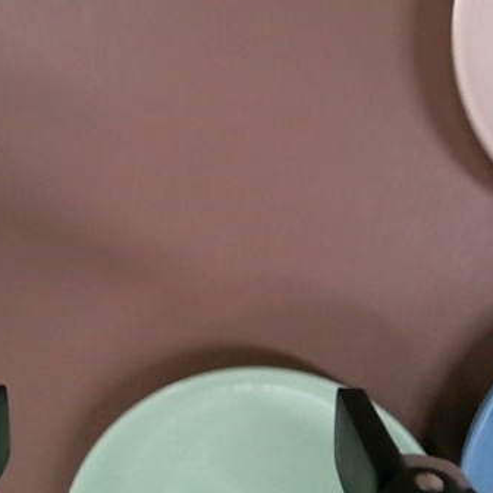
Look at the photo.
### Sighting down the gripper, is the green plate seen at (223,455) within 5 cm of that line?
nope

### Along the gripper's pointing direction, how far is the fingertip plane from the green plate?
~13.1 cm

